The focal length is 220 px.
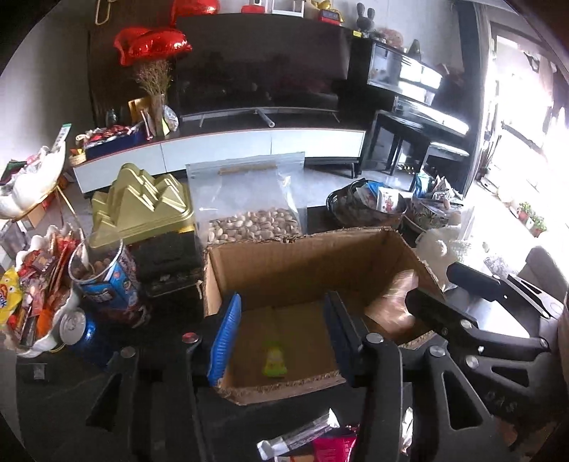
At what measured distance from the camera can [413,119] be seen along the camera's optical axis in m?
1.185

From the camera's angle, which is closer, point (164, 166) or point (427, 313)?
point (427, 313)

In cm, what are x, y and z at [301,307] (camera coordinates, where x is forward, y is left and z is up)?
(32.4, -2.9, -10.2)

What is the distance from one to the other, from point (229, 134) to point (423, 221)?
104.4 cm

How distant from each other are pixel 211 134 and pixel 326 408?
124.0 cm

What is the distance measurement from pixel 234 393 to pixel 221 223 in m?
0.346

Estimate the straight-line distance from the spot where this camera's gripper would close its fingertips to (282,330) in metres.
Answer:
0.188

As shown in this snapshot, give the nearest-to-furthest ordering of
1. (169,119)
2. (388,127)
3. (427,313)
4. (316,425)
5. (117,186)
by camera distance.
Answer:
(427,313) → (316,425) → (117,186) → (169,119) → (388,127)

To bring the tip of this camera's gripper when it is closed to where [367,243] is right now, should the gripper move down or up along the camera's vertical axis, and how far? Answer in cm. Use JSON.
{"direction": "up", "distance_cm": 3.2}

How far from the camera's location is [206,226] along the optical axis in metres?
0.402

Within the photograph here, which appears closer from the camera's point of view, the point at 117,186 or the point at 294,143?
the point at 117,186

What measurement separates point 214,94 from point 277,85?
429 millimetres

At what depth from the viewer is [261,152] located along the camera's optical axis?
1231 millimetres

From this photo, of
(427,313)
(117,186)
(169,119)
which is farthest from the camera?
(169,119)

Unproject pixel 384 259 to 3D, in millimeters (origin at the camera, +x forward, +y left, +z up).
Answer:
(280, -143, -26)

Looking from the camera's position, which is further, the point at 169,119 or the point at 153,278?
the point at 169,119

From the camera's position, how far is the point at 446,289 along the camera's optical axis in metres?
0.349

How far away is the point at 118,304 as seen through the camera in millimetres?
226

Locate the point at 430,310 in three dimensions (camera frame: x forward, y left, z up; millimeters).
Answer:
(101, -86, -40)

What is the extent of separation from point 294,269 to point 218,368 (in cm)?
20.0

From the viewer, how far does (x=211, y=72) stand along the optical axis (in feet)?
3.312

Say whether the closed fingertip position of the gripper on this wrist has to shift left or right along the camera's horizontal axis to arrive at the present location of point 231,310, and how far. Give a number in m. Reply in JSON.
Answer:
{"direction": "left", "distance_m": 0.025}

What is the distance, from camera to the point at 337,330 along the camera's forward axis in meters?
0.087

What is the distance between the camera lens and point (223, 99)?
1.172 m

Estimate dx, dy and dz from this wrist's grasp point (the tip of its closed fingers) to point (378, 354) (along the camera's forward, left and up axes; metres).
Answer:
(-0.066, -0.035, -0.005)

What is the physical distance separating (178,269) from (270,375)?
192 mm

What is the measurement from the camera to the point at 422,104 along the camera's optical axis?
106.1 cm
